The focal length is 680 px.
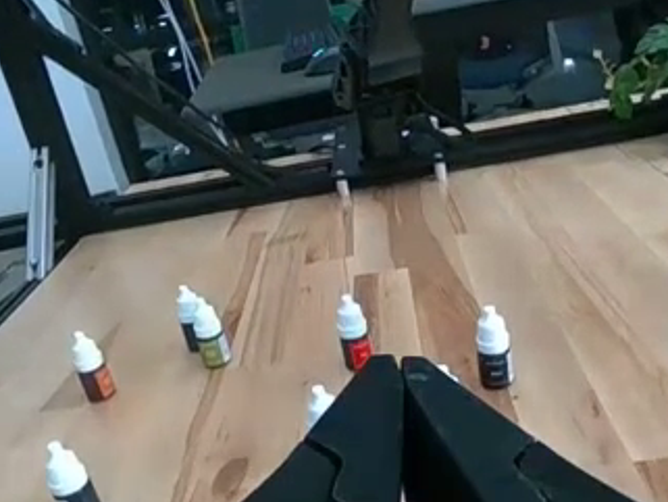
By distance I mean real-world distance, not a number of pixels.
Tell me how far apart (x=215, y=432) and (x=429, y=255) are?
0.244 metres

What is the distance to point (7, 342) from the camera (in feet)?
1.858

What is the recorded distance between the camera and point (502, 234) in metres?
0.571

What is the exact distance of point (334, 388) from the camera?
0.411 meters

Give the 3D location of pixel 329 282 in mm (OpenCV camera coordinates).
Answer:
(-3, 26, 549)

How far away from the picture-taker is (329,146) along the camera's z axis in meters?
0.841

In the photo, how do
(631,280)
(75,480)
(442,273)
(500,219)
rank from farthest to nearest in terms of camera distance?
(500,219) > (442,273) > (631,280) > (75,480)

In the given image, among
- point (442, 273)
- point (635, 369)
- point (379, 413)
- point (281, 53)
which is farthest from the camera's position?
point (281, 53)

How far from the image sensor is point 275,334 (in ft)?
1.606

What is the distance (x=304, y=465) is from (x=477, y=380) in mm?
340

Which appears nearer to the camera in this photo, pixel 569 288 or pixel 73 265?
pixel 569 288

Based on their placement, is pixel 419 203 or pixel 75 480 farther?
pixel 419 203

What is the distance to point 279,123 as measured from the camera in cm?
107.8

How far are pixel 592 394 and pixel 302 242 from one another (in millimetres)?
337

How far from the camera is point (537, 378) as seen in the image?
1.251 ft

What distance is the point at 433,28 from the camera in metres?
1.078

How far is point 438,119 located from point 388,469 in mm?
757

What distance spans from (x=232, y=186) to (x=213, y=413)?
0.424 metres

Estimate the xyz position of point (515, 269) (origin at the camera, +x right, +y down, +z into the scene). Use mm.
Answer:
(136, 14, 507)

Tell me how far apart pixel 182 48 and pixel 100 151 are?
2.973 ft

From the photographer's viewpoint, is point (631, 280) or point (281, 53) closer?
point (631, 280)

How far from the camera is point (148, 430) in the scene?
410 mm

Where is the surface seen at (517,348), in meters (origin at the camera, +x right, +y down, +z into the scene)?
(0.113, 0.060, 0.414)
